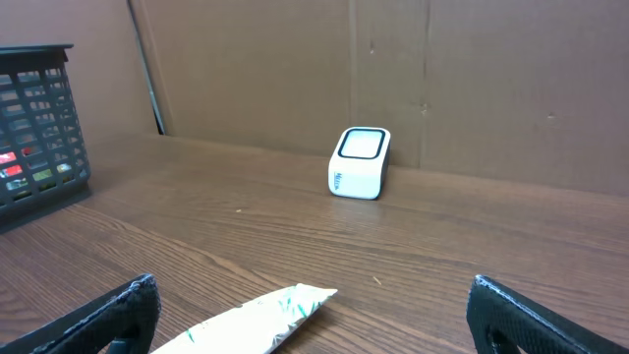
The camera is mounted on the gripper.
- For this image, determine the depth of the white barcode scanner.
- Approximately 52.5 cm.
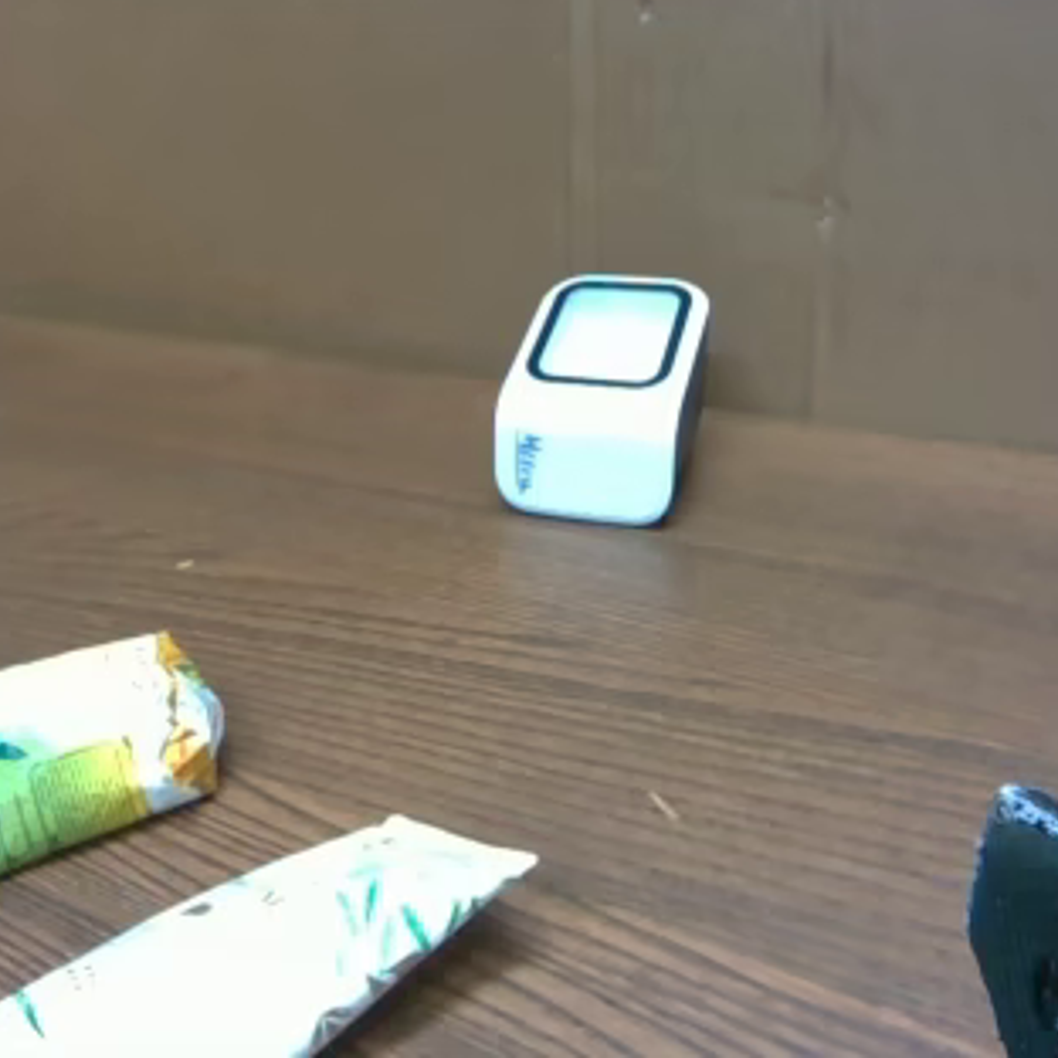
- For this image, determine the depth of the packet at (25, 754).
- Approximately 34.6 cm.
